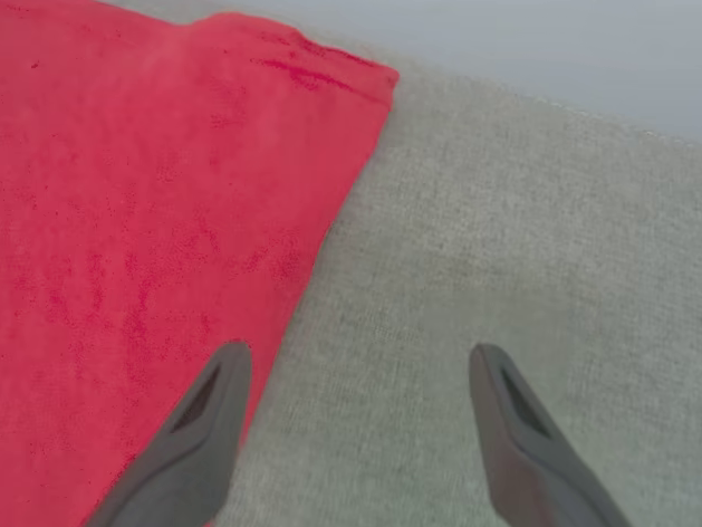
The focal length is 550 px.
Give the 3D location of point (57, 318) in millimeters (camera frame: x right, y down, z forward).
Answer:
(-95, 18, 178)

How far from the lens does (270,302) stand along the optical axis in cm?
18.7

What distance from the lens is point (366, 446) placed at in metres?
0.175

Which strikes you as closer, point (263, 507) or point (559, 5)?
point (263, 507)

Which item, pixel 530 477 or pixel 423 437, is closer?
pixel 530 477

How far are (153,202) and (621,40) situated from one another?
29.5cm

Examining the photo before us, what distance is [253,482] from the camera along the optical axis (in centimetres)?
16.8

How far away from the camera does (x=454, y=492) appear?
6.88 inches

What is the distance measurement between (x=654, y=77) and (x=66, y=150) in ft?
1.143

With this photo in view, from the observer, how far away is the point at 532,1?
12.68 inches

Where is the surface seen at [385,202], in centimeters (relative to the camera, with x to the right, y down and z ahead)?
(1.3, -2.3, 20.5)

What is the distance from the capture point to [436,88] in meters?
0.228

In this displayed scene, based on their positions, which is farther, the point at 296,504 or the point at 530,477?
the point at 296,504

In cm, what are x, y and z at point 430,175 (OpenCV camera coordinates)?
(3.0, -3.4, 21.2)

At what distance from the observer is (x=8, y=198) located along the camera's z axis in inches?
7.50

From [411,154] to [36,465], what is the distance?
0.164 meters

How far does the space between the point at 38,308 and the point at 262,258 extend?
0.243ft

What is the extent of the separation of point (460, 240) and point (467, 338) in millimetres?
37

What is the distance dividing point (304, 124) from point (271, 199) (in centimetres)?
3.4

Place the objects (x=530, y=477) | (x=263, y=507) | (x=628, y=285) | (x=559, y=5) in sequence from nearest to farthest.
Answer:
(x=530, y=477) → (x=263, y=507) → (x=628, y=285) → (x=559, y=5)

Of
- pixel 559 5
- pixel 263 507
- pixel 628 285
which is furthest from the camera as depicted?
pixel 559 5

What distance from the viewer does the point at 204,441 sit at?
0.083 m

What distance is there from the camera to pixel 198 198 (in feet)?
0.646
